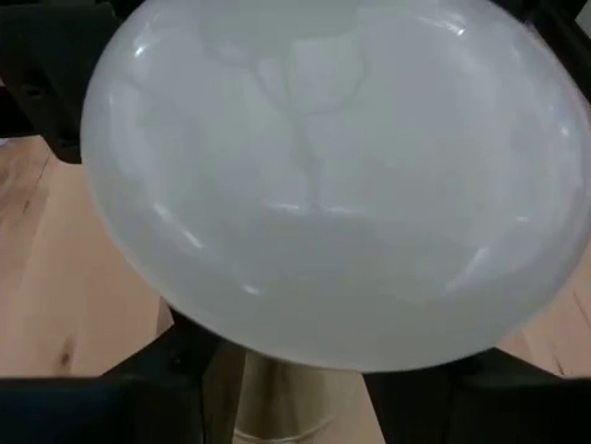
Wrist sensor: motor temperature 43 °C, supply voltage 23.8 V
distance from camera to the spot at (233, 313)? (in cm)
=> 6.1
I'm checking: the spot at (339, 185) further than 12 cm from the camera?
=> No
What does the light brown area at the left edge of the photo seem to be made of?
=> Wood with visible grain
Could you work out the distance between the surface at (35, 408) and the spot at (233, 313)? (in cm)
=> 3.1
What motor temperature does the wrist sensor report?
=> The motor temperature is reported as 43 °C.
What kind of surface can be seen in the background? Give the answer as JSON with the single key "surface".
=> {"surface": "light wooden surface"}
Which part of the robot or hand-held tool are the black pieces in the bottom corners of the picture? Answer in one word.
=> Gripper
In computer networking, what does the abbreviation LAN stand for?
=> Local area network
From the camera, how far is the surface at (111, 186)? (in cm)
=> 6.5
